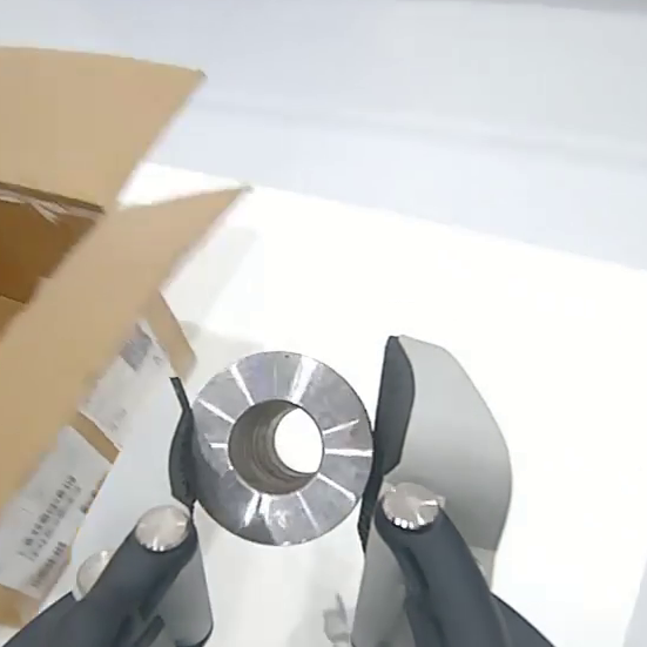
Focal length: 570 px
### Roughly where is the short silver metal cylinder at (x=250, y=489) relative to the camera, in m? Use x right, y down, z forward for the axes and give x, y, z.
(-0.011, 0.022, 0.112)

